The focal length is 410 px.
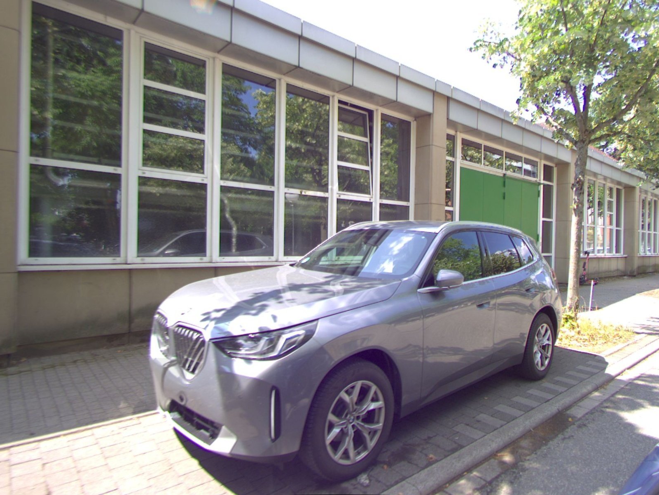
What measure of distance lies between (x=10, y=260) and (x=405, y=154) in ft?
25.4

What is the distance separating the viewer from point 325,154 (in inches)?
304

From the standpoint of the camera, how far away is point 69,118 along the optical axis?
5.35m

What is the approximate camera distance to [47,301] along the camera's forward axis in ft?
16.1

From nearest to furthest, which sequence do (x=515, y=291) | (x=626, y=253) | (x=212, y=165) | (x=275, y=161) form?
(x=515, y=291)
(x=212, y=165)
(x=275, y=161)
(x=626, y=253)

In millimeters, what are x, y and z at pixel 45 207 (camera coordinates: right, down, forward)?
(-3434, -470, 5047)

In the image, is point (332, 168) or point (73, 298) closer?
point (73, 298)

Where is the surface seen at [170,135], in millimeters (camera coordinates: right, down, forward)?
(-2337, -1599, 6097)

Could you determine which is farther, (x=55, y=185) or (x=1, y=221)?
(x=55, y=185)

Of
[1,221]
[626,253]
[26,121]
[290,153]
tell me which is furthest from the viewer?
[626,253]

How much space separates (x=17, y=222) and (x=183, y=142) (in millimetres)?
2587

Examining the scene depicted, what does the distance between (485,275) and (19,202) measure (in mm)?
4998

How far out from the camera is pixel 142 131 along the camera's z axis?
5.85 metres

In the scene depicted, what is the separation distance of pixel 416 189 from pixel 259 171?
3.51m

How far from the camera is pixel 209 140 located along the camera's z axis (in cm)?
629

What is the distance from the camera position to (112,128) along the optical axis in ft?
18.9

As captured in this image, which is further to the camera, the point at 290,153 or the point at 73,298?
the point at 290,153

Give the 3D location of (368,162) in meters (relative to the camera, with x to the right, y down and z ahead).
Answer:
(0.82, -1.72, 8.55)

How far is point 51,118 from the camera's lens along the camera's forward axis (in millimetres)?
5215

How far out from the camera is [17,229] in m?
4.65

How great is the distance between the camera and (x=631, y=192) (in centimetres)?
1857

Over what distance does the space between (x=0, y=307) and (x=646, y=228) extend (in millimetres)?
25938

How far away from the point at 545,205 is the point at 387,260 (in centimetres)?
1063
